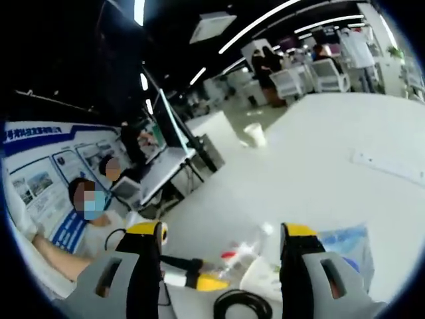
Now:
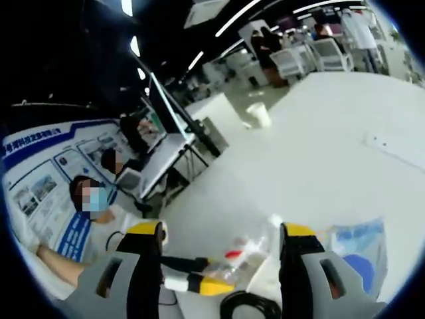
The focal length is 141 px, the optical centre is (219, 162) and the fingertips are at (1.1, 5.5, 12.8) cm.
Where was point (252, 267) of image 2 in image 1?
[244, 267]
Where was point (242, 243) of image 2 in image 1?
[236, 245]
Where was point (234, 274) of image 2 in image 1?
[228, 273]
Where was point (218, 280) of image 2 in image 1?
[213, 277]
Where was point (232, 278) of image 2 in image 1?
[226, 277]
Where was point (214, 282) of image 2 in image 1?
[210, 279]
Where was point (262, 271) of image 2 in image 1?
[254, 267]
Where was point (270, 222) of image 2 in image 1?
[263, 229]
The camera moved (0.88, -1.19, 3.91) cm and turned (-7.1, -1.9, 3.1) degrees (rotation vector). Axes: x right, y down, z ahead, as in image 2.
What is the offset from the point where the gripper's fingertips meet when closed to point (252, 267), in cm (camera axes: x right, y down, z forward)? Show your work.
Same point in image 1: (244, 267)
Lens distortion: significant, but it mostly cancels in the depth
Corrected for the turn = (244, 267) rotated by (7.1, 1.9, -3.1) degrees = (252, 241)
Parallax in y = 241 − 267 = -26 px
Pixels from centre = 241 − 162 = 79 px
Depth = (focal length × move down − pixels from centre × move ahead) / parallax = (141 × (-1.19) − 79 × 3.91) / (-26) = (-167.79 − 308.89) / (-26) = -476.68 / (-26) = 18.3 cm
Right of the camera ≈ 5.5 cm
Down from the camera ≈ 17.7 cm
Offset = (right, down, depth) − fingertips = (5.5, 17.7, 18.3) − (1.1, 5.5, 12.8) = (4.4, 12.2, 5.5) cm
If I closed now, would that point be between the fingertips? no
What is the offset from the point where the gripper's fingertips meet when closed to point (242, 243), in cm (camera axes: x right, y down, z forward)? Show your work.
Same point in image 1: (236, 245)
Lens distortion: significant, but it mostly cancels in the depth
Corrected for the turn = (236, 245) rotated by (7.1, 1.9, -3.1) degrees = (243, 222)
Parallax in y = 222 − 243 = -21 px
Pixels from centre = 222 − 162 = 60 px
Depth = (focal length × move down − pixels from centre × move ahead) / parallax = (141 × (-1.19) − 60 × 3.91) / (-21) = (-167.79 − 234.6) / (-21) = -402.39 / (-21) = 19.2 cm
Right of the camera ≈ 3.7 cm
Down from the camera ≈ 12.7 cm
Offset = (right, down, depth) − fingertips = (3.7, 12.7, 19.2) − (1.1, 5.5, 12.8) = (2.6, 7.2, 6.4) cm
If I closed now, would that point be between the fingertips? no
